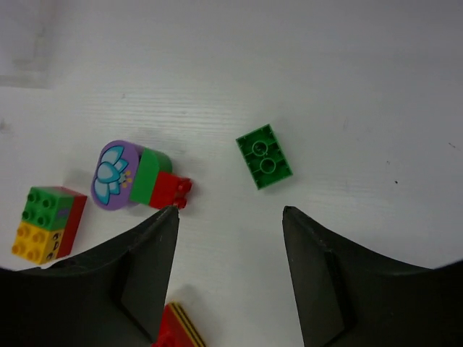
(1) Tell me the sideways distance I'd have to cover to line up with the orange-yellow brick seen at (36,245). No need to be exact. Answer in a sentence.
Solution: The horizontal offset in the image from the tool tip to the orange-yellow brick seen at (36,245) is 170 mm to the left.
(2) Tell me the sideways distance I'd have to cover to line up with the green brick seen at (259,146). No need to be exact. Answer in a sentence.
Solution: The horizontal offset in the image from the tool tip to the green brick seen at (259,146) is 25 mm to the right.
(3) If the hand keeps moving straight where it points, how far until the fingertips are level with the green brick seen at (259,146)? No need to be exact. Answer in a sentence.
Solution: The gripper's remaining advance to be level with the green brick seen at (259,146) is 97 mm.
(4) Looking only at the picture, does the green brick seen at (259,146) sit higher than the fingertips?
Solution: Yes.
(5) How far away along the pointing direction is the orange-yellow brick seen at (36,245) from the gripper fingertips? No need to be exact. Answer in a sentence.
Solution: Projected onto the approach axis, the distance from the fingertips to the orange-yellow brick seen at (36,245) comes to 31 mm.
